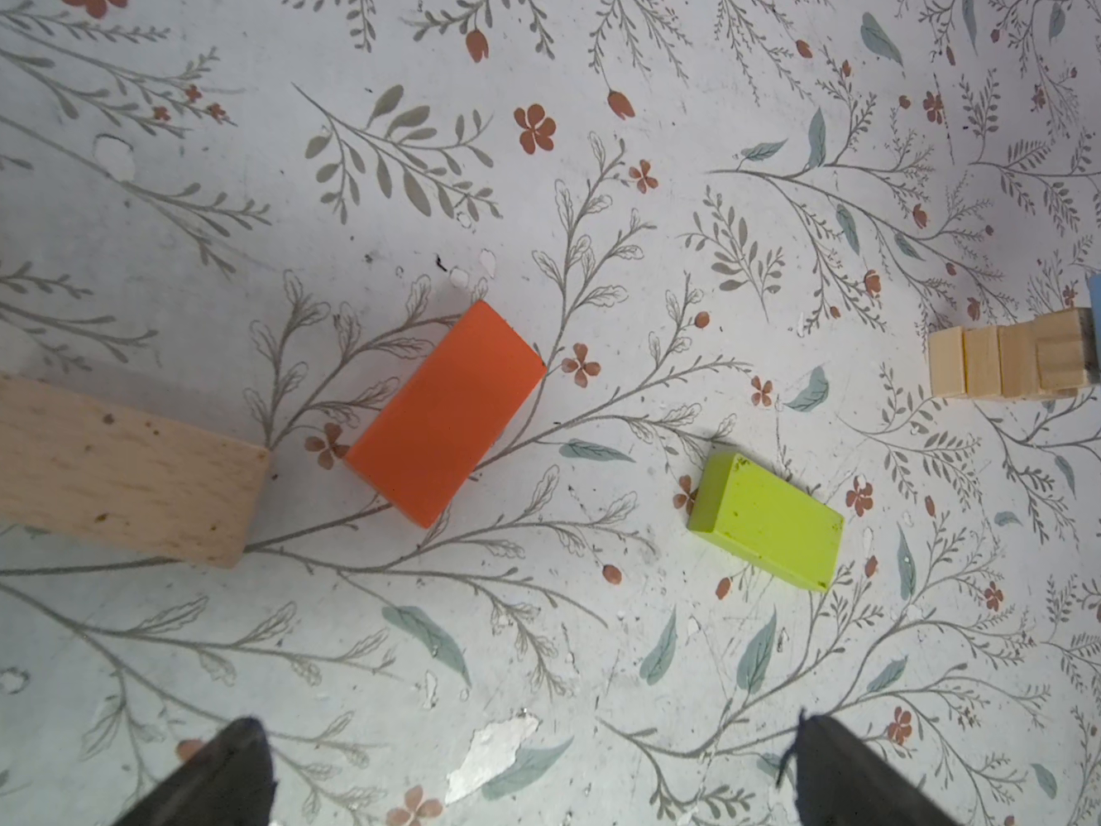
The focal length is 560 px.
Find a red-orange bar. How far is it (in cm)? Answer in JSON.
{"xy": [447, 412], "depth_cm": 16.3}
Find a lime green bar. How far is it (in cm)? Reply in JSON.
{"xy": [768, 520], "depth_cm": 20.7}
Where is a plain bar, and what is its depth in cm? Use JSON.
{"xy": [101, 471], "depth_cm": 12.9}
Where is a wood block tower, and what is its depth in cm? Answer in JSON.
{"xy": [1002, 363], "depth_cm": 24.7}
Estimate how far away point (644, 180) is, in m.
0.215
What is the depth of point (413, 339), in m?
0.175
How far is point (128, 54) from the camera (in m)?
0.150
